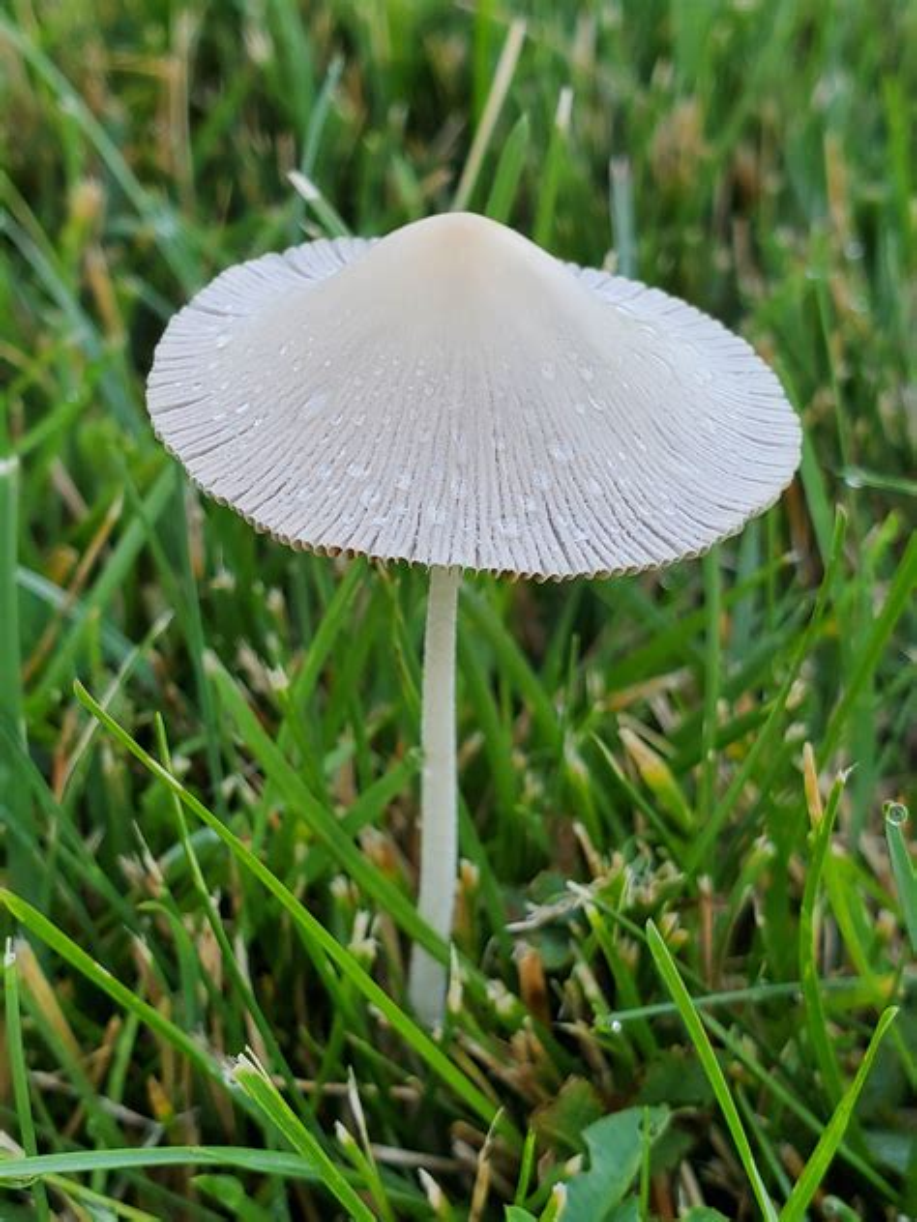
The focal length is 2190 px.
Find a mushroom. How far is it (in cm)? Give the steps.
Pixel: (467, 434)
Edge pixels: (153, 370), (780, 492)
Apparent size = √((780 - 153)² + (492 - 370)²) = 639 px
True size ≈ 3.9 cm
Depth = focal length × true size / apparent size = 2190 × 3.9 / 639 = 13.4 cm
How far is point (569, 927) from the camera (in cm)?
15.5
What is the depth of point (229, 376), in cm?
13.8
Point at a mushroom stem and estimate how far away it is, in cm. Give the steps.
Pixel: (436, 793)
Edge pixels: (428, 1025), (443, 569)
Apparent size = √((443 - 428)² + (1025 - 569)²) = 456 px
True size ≈ 3.1 cm
Depth = focal length × true size / apparent size = 2190 × 3.1 / 456 = 14.9 cm
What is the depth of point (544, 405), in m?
0.132
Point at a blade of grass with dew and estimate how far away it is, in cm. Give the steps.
Pixel: (310, 931)
Edge pixels: (78, 683), (519, 1139)
Apparent size = √((519 - 78)² + (1139 - 683)²) = 634 px
True size ≈ 4.0 cm
Depth = focal length × true size / apparent size = 2190 × 4.0 / 634 = 13.8 cm
